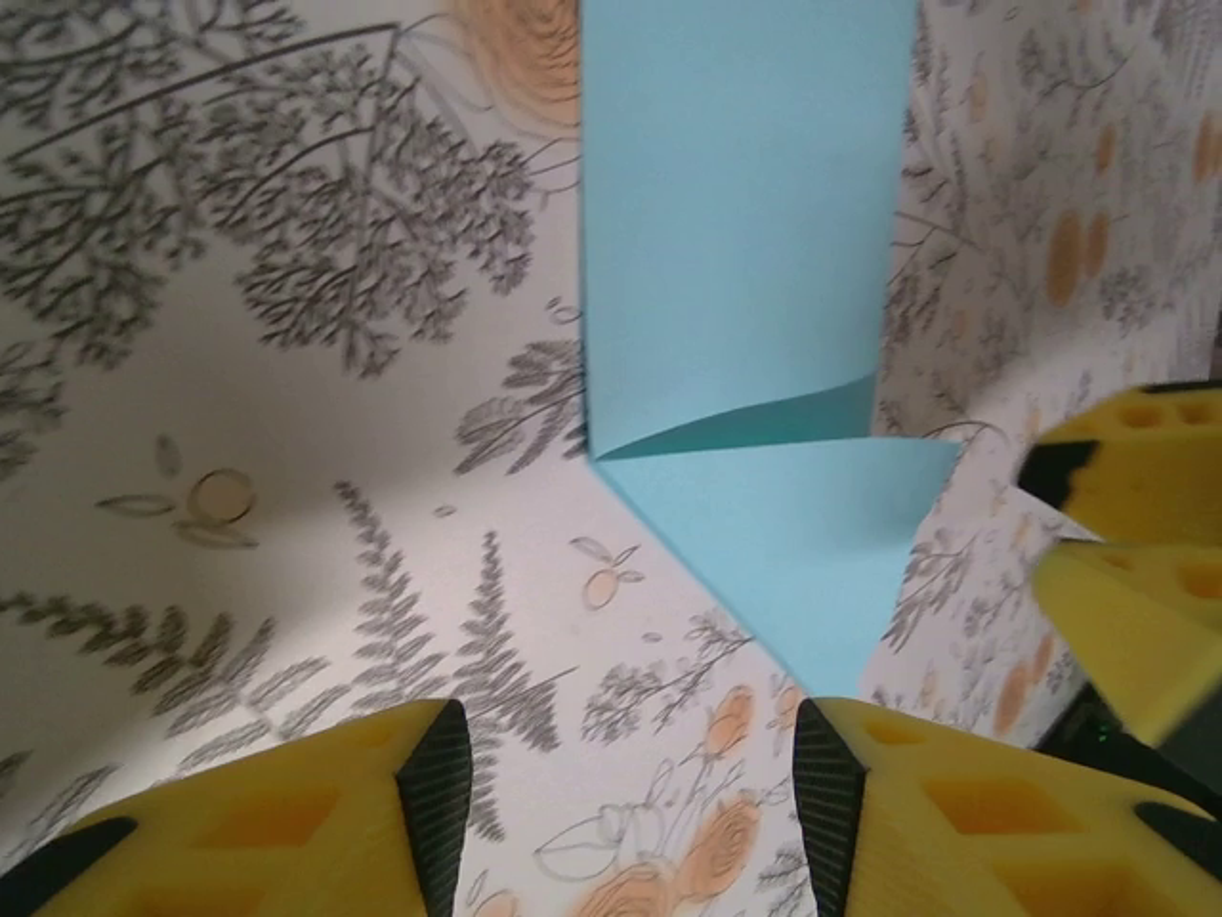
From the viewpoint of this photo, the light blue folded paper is 154 mm away.
